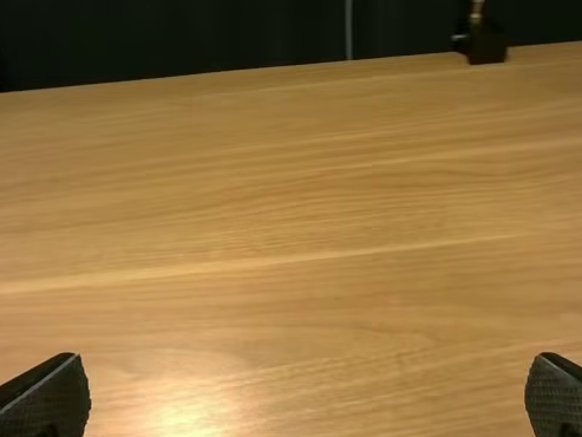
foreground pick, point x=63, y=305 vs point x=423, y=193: point x=63, y=305
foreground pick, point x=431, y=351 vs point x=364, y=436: point x=364, y=436
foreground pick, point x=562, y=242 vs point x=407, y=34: point x=562, y=242
